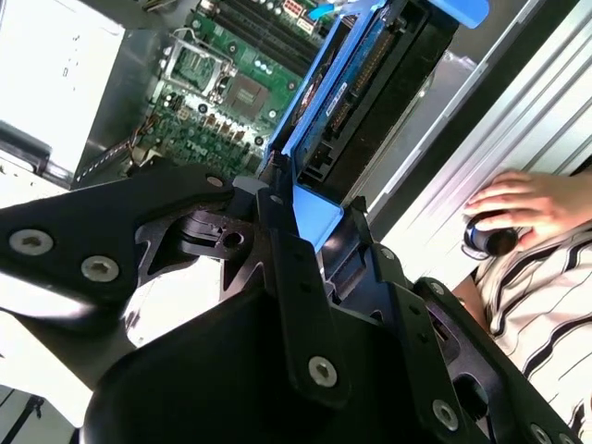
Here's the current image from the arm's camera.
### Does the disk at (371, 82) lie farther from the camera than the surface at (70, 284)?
yes

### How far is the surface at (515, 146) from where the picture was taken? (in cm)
Looks like 47.5 cm.

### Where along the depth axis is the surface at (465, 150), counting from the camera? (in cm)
The depth is 47.7 cm.

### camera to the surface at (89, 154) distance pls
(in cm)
It's 32.3 cm away.

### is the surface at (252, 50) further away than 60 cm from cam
no

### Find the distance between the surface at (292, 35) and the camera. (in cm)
Approximately 39.2 cm.

